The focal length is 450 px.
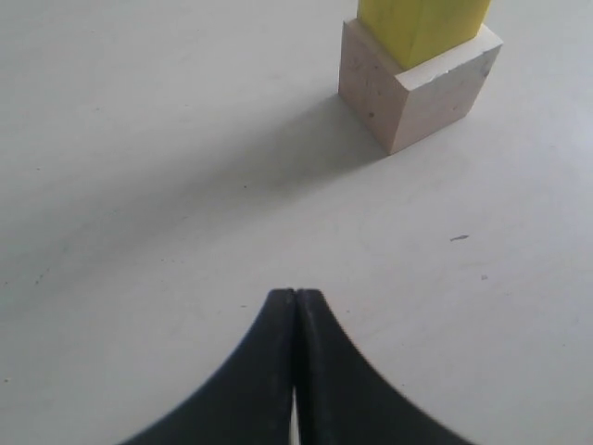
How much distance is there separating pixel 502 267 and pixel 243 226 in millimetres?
188

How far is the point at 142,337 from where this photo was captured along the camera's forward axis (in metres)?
0.309

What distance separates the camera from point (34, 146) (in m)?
0.383

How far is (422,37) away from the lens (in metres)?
0.287

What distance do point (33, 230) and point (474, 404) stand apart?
331 millimetres

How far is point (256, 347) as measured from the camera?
0.086m

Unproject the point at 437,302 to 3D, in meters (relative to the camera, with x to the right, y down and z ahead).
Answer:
(0.098, 0.069, 0.313)

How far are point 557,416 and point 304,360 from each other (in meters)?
0.265

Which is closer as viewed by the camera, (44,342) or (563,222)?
(44,342)

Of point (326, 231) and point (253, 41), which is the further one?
point (253, 41)

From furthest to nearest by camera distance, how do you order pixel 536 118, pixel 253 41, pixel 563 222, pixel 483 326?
1. pixel 253 41
2. pixel 536 118
3. pixel 563 222
4. pixel 483 326

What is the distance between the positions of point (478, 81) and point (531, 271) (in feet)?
0.468

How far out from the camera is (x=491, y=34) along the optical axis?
0.320 m

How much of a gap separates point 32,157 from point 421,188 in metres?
0.315

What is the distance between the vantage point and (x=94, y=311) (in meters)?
0.319

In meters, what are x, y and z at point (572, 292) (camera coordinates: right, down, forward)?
(0.189, 0.062, 0.313)

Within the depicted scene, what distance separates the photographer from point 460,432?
0.277m

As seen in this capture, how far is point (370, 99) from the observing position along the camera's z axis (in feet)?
1.151

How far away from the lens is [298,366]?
10.1cm

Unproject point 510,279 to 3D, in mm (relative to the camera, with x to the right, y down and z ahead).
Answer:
(150, 54, 319)

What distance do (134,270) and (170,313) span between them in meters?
0.043

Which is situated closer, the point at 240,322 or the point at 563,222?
the point at 240,322

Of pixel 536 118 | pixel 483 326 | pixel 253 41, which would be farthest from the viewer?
pixel 253 41
